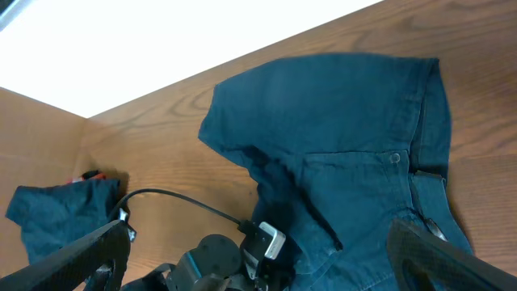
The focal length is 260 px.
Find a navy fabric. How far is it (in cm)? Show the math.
Pixel: (58, 212)
Edges: (21, 227), (110, 179)
Size in the image = √((110 − 21)² + (227 − 179)²) = 101 px
Real size ≈ 27.2 cm
Depth = focal length × real size / size in the image = 260 × 27.2 / 101 = 70.0 cm
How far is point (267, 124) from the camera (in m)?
0.586
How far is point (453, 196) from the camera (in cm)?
38.1
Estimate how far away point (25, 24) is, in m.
0.607
